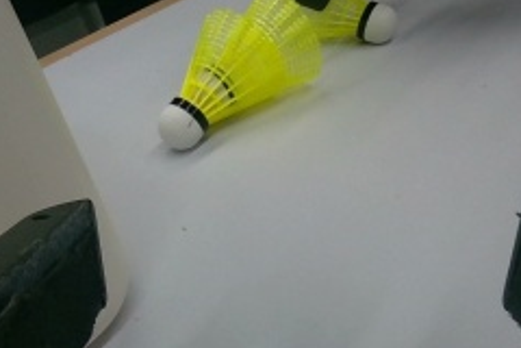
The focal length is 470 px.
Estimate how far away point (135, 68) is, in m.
0.399
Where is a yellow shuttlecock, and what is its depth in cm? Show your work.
Pixel: (255, 57)
Opposite edges: (204, 21), (250, 105)
Apparent size = sqrt((250 - 204)^2 + (105 - 21)^2) = 96 px
Actual size: about 5.7 cm
Depth = focal length * actual size / apparent size = 470 * 5.7 / 96 = 27.9 cm
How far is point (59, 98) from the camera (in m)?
0.378
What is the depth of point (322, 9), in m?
0.336
